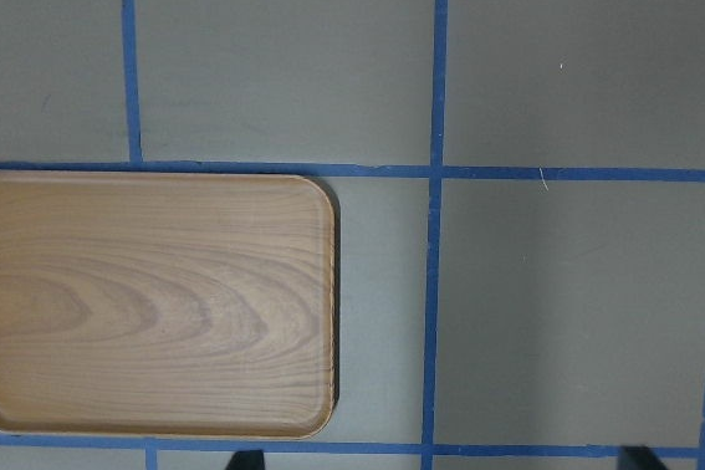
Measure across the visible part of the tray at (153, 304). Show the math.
Physical span ≈ 22.6 cm
Opposite edges: (162, 436), (167, 174)
Span in the image = sqrt((167 - 162)^2 + (436 - 174)^2) = 262 px
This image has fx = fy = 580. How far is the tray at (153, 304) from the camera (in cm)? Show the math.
Distance from the camera = focal length * physical span / span in the image = 580 * 22.6 / 262 = 50.0 cm
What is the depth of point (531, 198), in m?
0.467
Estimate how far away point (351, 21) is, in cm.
44.7
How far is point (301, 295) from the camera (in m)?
0.477
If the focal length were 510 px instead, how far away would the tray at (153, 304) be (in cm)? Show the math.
Distance from the camera = focal length * physical span / span in the image = 510 * 22.6 / 262 = 44.0 cm
